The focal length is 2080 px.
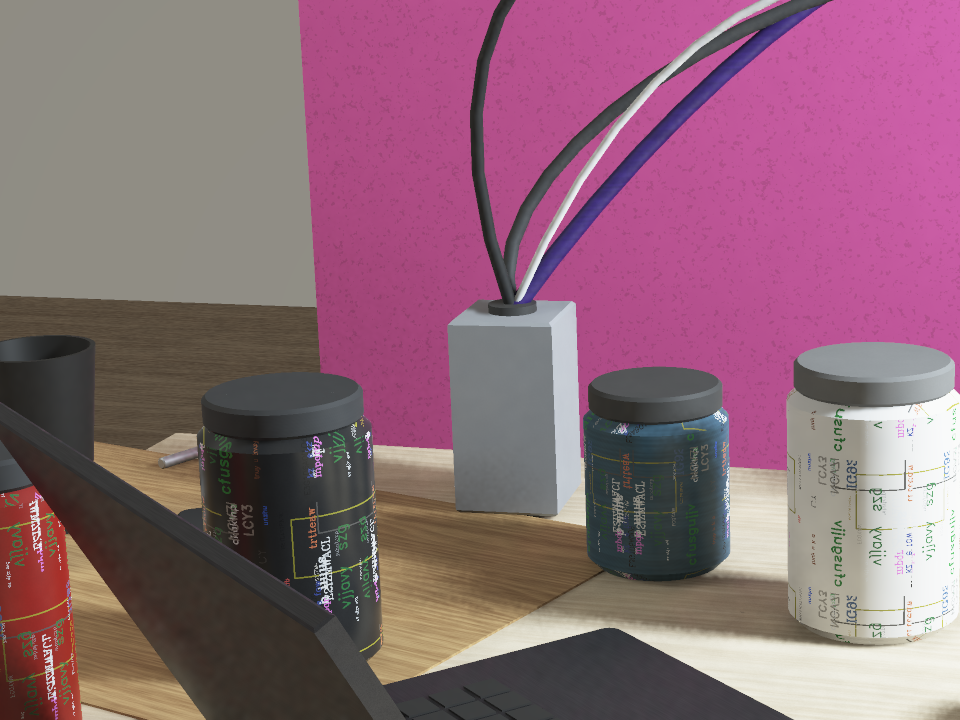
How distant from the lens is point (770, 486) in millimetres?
1307

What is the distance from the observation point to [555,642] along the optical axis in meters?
1.030

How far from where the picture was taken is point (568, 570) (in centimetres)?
116.5

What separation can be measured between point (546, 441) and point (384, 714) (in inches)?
25.41

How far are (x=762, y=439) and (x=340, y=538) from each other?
68.9 cm

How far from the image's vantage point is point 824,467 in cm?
102.6

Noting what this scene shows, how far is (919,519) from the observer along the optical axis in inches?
40.26

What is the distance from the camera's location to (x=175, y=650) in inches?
34.12

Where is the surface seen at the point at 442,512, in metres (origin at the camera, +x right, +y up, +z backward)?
(-0.023, -0.094, -1.279)

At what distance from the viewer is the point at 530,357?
4.067ft

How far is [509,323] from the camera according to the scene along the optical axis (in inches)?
48.80

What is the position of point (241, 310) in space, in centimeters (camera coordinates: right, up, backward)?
(-71.5, 14.8, -622.4)

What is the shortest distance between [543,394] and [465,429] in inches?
2.16

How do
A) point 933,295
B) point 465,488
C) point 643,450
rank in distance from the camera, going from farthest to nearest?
1. point 933,295
2. point 465,488
3. point 643,450

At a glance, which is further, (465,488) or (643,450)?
(465,488)

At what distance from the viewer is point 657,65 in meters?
1.589

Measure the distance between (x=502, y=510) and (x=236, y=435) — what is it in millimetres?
310

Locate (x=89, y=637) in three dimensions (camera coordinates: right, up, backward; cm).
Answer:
(-20.6, -14.6, -109.3)

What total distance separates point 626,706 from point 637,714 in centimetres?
1.0

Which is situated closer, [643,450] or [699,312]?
[643,450]

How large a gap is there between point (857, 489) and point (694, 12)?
2.101 feet

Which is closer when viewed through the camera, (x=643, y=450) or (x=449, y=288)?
(x=643, y=450)

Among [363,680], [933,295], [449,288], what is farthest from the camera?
[449,288]
